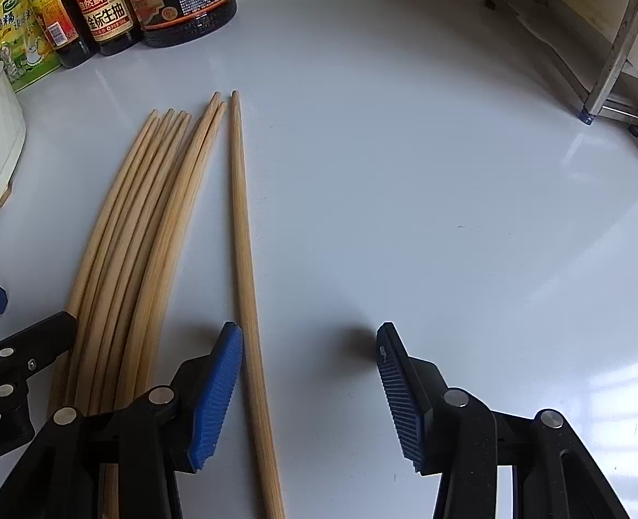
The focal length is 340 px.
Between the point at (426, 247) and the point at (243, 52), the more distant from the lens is the point at (243, 52).
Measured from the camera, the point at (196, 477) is 10.5 cm away.
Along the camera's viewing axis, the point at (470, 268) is 13.8 cm out.
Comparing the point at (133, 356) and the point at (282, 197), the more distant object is the point at (282, 197).
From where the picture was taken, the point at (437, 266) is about 13.9 cm away.
